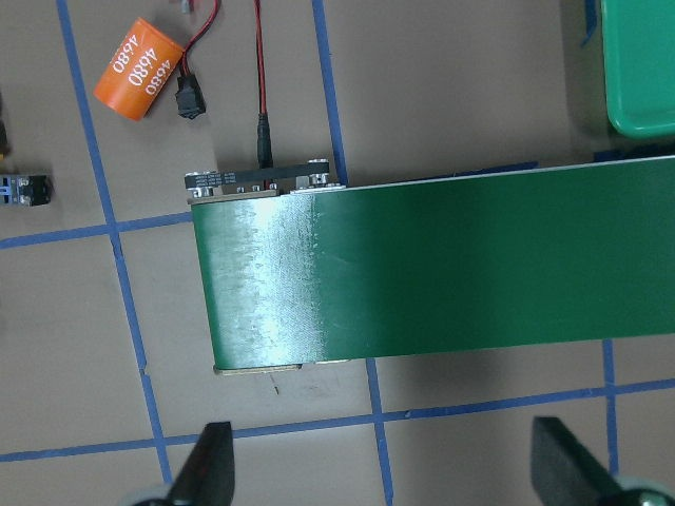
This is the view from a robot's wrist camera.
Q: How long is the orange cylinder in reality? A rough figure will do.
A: I'd say 79 mm.
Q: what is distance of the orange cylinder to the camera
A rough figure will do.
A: Roughly 426 mm from the viewpoint.
